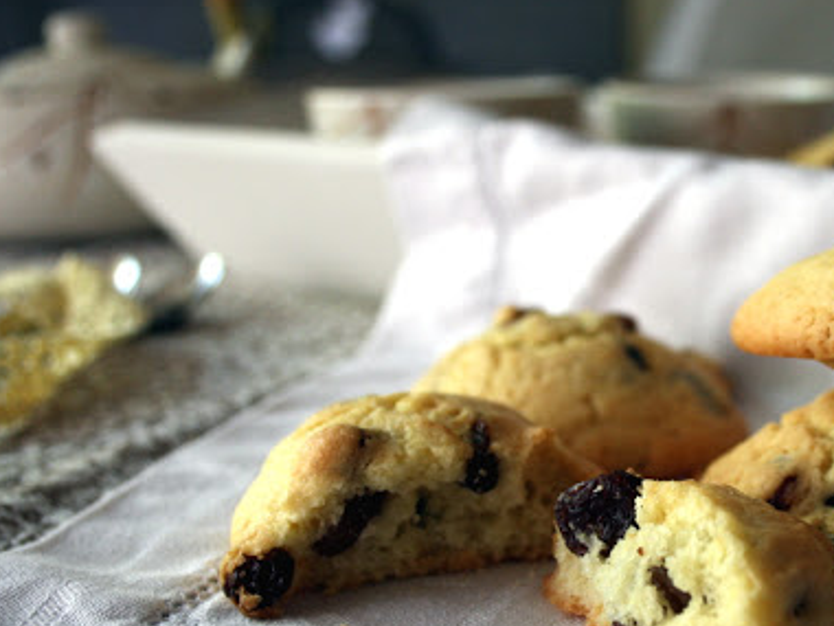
### What's the z-distance of the broken cookie half near (396, 495) from the camera?
(a) 0.271 metres (b) 0.061 metres (c) 0.128 metres (d) 0.029 metres
a

### What's the depth of the small ceramic cup near (455, 91) in this frame?
(a) 0.291 metres (b) 0.423 metres (c) 0.199 metres
b

### From the camera, how far is the white serving dish?
(a) 0.414 metres (b) 0.801 metres
a

### i need the depth for the spot at (677, 567)
(a) 0.496 metres (b) 0.246 metres
b

### What's the camera's distance to the spot at (55, 207)?
(a) 0.249 metres (b) 0.457 metres
b

### Please report the distance between the lens and the spot at (319, 554).
(a) 0.066 metres (b) 0.266 metres (c) 0.133 metres (d) 0.534 metres
b

